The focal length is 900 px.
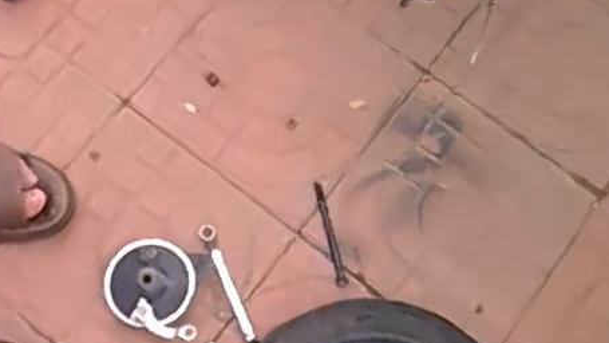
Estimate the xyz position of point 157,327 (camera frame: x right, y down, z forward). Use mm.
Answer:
(-176, 186, 1076)

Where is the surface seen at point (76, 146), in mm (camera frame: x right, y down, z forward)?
(-297, -32, 1179)

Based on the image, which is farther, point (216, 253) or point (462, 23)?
point (462, 23)

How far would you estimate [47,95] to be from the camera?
1206 millimetres

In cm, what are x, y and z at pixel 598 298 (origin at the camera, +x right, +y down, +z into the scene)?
(38.0, 16.3, 115.1)

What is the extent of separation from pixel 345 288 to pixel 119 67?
1.406 ft

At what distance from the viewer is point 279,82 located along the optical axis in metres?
1.227

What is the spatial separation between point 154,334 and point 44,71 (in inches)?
15.53

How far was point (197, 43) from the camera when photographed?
4.057 ft

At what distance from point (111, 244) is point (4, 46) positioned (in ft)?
1.050

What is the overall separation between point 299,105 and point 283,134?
4.7 centimetres

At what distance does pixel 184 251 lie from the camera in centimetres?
113.9

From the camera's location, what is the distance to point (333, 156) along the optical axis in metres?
1.203

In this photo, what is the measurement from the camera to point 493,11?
4.082 feet

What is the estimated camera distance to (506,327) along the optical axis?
114.1 cm

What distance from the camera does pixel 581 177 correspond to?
1211 mm

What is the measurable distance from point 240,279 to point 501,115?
421 millimetres

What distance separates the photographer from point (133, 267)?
43.66 inches

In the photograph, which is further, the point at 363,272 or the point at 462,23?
the point at 462,23

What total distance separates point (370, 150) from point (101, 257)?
37.7 centimetres
